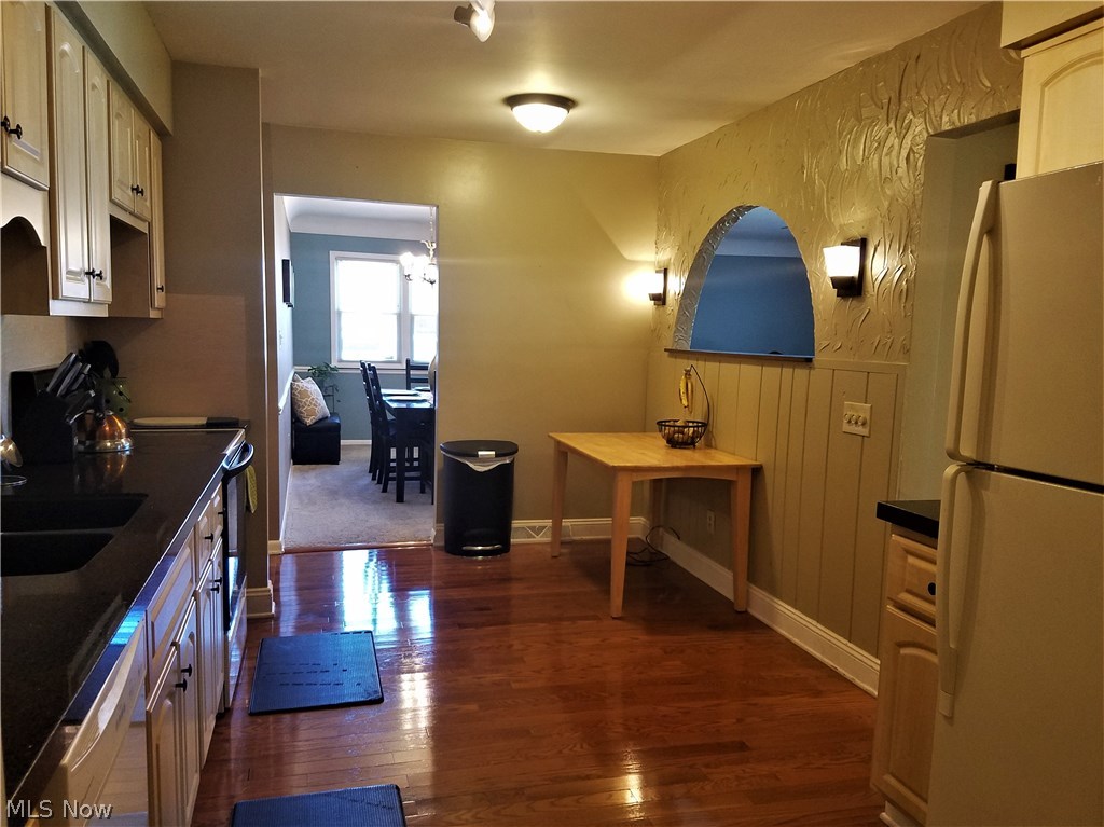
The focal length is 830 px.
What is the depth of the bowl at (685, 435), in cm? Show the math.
Endpoints: (656, 425), (708, 428)
True size ~ 28.3 cm
Size in pixels = sqrt((708 - 656)**2 + (428 - 425)**2) = 52 px
Distance = focal length * true size / size in pixels = 830 * 28.3 / 52 = 451.7 cm
